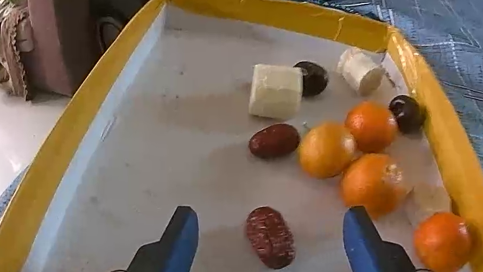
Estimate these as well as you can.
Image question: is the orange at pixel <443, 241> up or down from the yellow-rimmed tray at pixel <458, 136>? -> Down
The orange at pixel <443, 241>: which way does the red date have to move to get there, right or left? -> Right
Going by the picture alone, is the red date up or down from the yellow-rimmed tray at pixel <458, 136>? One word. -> Down
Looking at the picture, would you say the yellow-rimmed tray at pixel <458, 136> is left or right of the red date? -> Right
